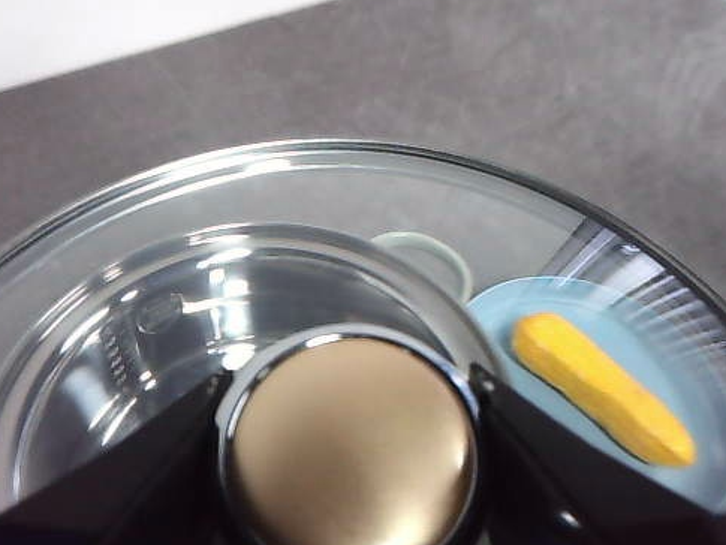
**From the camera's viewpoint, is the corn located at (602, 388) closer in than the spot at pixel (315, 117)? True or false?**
true

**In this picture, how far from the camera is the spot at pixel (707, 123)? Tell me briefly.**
704 mm or so.

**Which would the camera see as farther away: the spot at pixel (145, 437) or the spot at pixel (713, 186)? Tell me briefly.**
the spot at pixel (713, 186)

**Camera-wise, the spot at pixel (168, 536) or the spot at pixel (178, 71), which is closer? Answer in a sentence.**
The spot at pixel (168, 536) is nearer the lens.

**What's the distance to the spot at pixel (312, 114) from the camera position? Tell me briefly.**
Roughly 669 mm from the viewpoint.

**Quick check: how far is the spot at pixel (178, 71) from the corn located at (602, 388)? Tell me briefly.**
Roughly 515 mm.

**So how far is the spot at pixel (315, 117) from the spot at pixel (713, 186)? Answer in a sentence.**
That's roughly 381 mm.

